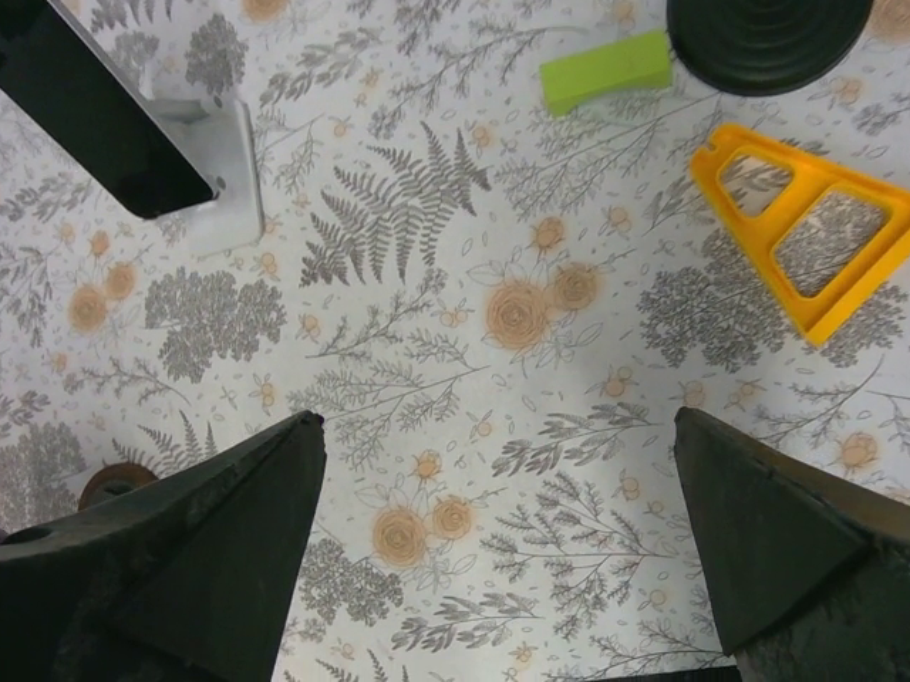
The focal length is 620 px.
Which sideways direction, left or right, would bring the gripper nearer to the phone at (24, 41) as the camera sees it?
Left
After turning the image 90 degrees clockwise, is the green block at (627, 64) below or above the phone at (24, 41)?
Below
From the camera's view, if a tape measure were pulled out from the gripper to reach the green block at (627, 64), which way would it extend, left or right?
Right
